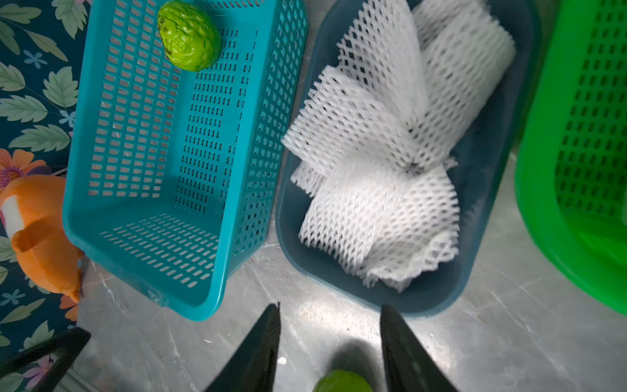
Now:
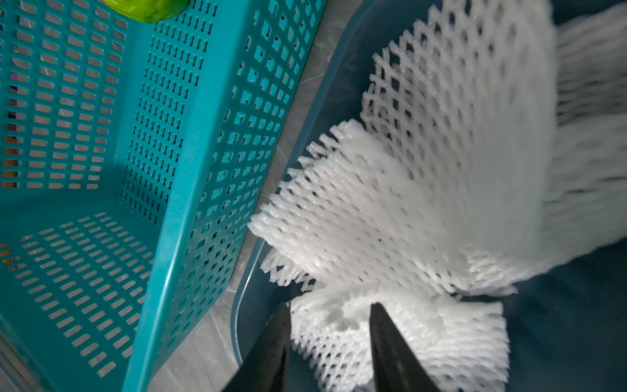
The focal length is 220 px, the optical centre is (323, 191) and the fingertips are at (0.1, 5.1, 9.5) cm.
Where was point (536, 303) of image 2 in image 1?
[466, 183]
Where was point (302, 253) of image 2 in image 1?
[315, 156]
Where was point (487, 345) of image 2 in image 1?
[442, 194]
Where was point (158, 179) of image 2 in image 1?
[204, 177]
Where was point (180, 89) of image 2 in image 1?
[217, 111]
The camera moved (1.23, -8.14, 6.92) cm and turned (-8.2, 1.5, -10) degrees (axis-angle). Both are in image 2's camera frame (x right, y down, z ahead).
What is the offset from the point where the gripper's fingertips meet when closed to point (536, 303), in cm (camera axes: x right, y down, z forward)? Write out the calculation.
Same point in image 1: (466, 183)
Lens distortion: small
Corrected for the turn = (466, 183) rotated by (8.2, -1.5, 10) degrees = (461, 176)
Disparity in y = 176 - 303 = -127 px
Pixels from centre = 176 - 191 = -15 px
Depth = (focal length * move down - pixels from centre * move ahead) / disparity = (220 * (-8.14) - (-15) * 6.92) / (-127) = (-1790.8 - (-103.8)) / (-127) = -1687 / (-127) = 13.3 cm
Right of the camera: about 12.9 cm
Down from the camera: about 6.4 cm
Offset = (right, down, depth) - fingertips = (12.9, 6.4, 13.3) - (0.1, 5.1, 9.5) = (12.8, 1.3, 3.8) cm
Between the fingers? no
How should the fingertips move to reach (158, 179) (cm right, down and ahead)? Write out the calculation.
Same point in image 1: (204, 177)
Lens distortion: small
Corrected for the turn = (204, 177) rotated by (8.2, -1.5, 10) degrees = (200, 123)
Disparity in y = 123 - 179 = -56 px
Pixels from centre = 123 - 191 = -68 px
Depth = (focal length * move down - pixels from centre * move ahead) / disparity = (220 * (-8.14) - (-68) * 6.92) / (-56) = (-1790.8 - (-470.56)) / (-56) = -1320.24 / (-56) = 23.6 cm
Right of the camera: about -17.9 cm
Down from the camera: about -1.2 cm
Offset = (right, down, depth) - fingertips = (-17.9, -1.2, 23.6) - (0.1, 5.1, 9.5) = (-18.0, -6.3, 14.1) cm
Between the fingers? no
